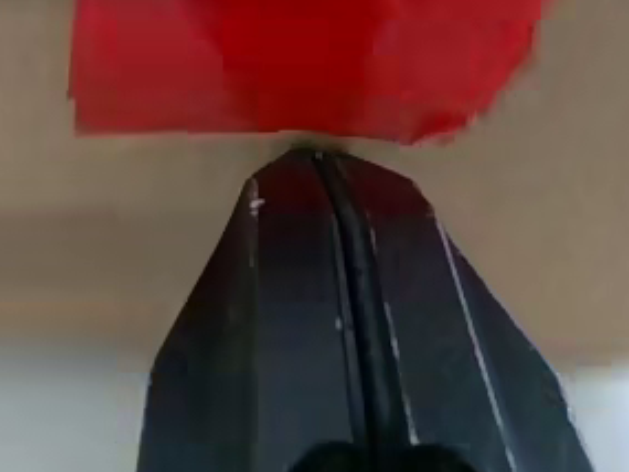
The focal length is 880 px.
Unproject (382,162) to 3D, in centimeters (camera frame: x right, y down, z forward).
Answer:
(0.7, -0.8, 9.0)

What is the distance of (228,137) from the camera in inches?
3.35

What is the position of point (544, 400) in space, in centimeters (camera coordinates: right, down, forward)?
(1.6, 1.2, 6.6)

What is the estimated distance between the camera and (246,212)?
0.07 metres

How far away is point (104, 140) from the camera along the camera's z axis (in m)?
0.09

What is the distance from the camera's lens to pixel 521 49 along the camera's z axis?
0.08 metres

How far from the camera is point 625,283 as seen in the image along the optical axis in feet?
0.37

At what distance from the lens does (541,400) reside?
0.07 meters

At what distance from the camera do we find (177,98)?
8.1cm

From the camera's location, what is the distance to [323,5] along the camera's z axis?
7.4 cm

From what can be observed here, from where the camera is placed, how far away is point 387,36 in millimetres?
77

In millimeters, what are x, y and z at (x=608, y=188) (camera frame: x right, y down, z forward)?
(33, -6, 100)

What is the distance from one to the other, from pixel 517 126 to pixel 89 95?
0.04m
